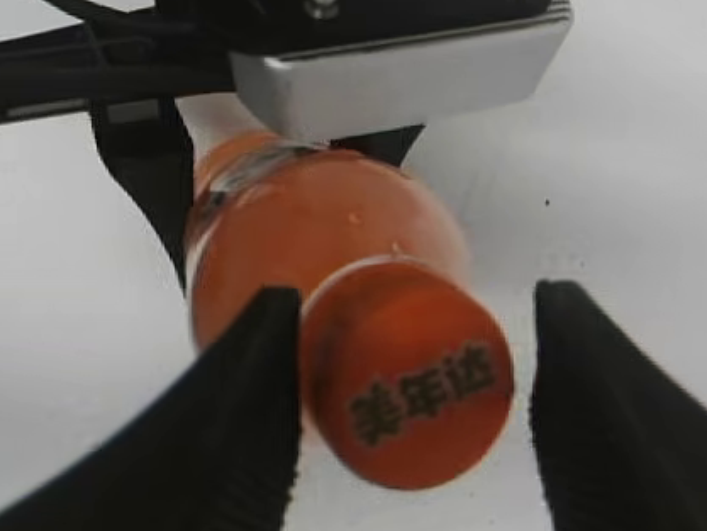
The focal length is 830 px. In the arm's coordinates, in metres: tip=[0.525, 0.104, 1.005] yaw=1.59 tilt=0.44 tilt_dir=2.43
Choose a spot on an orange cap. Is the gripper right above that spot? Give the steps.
Orange cap: pixel (412, 392)
Where the gripper would land: (423, 350)
Error right in the picture ≈ -0.003 m
Error up in the picture ≈ -0.004 m
Picture right, in the arm's axes = (cos(yaw), sin(yaw)) = (cos(1.59), sin(1.59)) = (-0.019, 1.000)
Picture up, in the arm's axes = (-sin(yaw), cos(yaw)) = (-1.000, -0.019)
Move = error right · picture right + error up · picture up = -0.003 · (-0.019, 1.000) + (-0.004) · (-1.000, -0.019) = (0.004, -0.003) m
New position = tip + move = (0.525, 0.104) + (0.004, -0.003) = (0.529, 0.101) m
Length of the move = √(0.004² + (-0.003)²) = 0.005 m
Lined up (within 0.02 m)? 0.005 < 0.02, so yes
